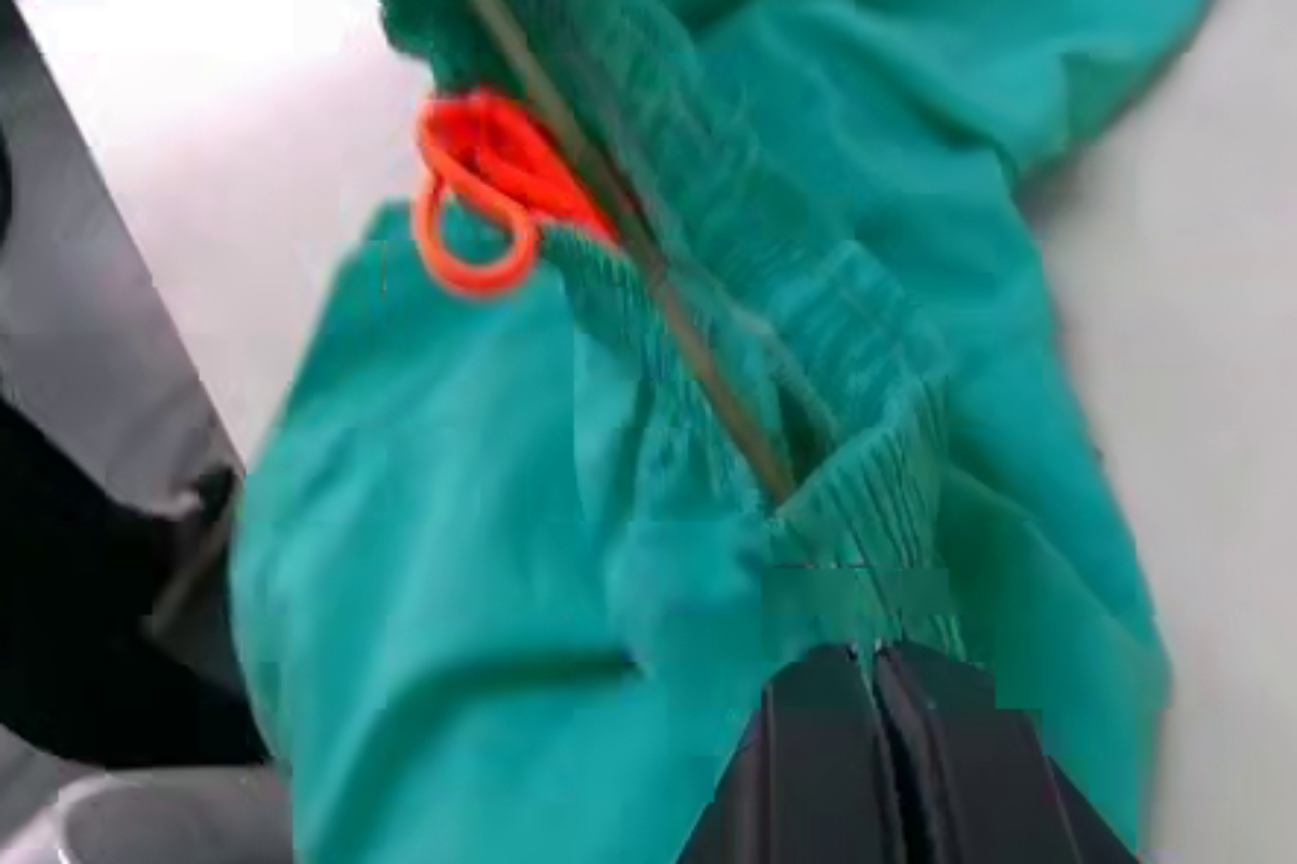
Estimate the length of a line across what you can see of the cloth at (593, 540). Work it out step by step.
Physical size ≈ 18.6 cm
Edges: (243, 509), (1147, 591)
Apparent size = √((1147 − 243)² + (591 − 509)²) = 908 px
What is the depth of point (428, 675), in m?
0.203
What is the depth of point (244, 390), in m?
0.340
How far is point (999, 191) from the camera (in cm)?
24.8
